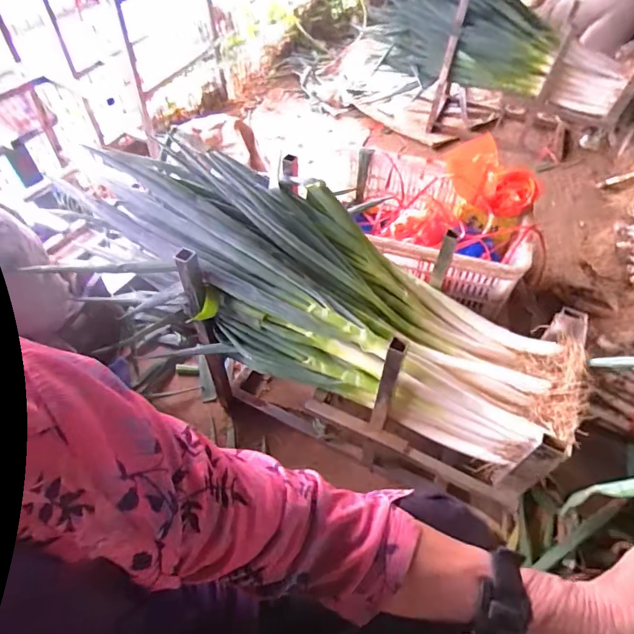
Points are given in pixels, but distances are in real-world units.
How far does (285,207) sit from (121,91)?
3.161 feet

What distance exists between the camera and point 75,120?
1269mm

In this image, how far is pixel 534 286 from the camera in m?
1.107

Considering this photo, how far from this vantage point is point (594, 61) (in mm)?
1396

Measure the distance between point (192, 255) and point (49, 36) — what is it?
88.2 centimetres

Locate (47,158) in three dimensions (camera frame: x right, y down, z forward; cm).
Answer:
(-77.4, -45.5, 118.9)

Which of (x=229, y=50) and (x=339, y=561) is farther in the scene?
(x=229, y=50)

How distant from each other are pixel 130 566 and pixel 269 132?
1.750 meters

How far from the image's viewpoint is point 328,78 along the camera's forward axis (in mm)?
2029

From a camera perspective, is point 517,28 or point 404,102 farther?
point 404,102

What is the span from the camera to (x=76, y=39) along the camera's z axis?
1.226m

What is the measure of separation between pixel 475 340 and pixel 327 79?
1.743m

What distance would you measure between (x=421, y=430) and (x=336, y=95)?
5.143 feet

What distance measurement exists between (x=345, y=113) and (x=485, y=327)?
1338 millimetres

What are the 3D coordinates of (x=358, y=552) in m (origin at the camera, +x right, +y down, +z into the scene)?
(0.034, 0.193, 0.339)

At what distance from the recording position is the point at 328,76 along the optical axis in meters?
2.034

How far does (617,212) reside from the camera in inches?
54.37

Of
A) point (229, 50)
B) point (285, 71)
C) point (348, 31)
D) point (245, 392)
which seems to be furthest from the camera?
point (348, 31)

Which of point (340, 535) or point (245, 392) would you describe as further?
point (245, 392)

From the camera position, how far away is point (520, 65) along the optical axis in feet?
4.633

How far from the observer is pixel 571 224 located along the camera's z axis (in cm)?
138.3

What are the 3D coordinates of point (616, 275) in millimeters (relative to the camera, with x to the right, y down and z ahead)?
(857, -119, 1185)

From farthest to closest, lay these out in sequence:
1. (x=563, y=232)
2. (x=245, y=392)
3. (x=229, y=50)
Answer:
(x=229, y=50)
(x=563, y=232)
(x=245, y=392)
